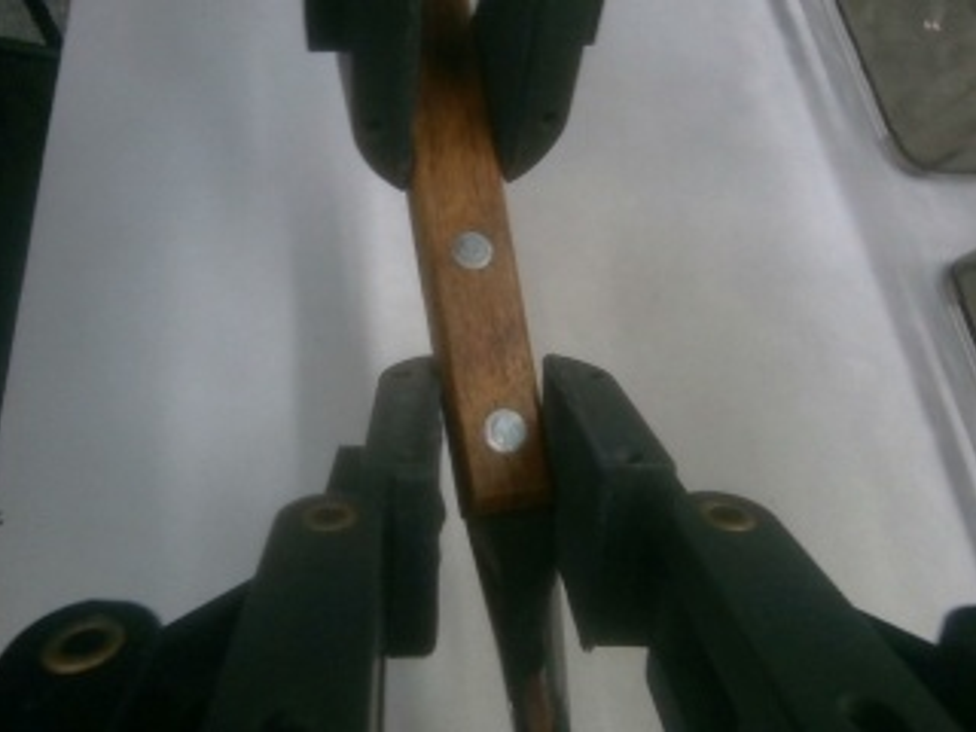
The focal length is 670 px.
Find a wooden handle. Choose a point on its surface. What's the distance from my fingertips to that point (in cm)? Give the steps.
Where the fingertips would meet: at (484, 404), depth ≈ 11.2 cm
Wooden handle: at (459, 190), depth ≈ 9.0 cm
Ahead = object depth - fingertip depth = 9.0 - 11.2 = -2.2 cm
Right of the fingertips ≈ -0.5 cm
Down from the fingertips ≈ -3.0 cm
Distance = √(ahead² + right² + down²) = √((-2.2)² + (-0.5)² + (-3.0)²) = 3.8 cm
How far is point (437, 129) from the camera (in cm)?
10.0
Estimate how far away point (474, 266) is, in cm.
8.2
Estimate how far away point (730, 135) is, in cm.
19.4
